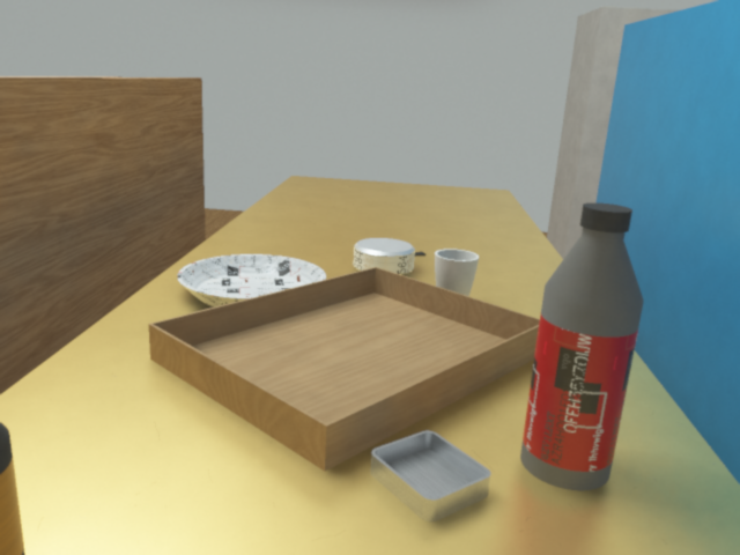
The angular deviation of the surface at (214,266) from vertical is 43°.
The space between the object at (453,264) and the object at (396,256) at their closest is 9.7 cm.
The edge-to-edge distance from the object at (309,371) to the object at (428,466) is 2.0 cm.
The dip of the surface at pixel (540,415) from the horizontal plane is 90°.
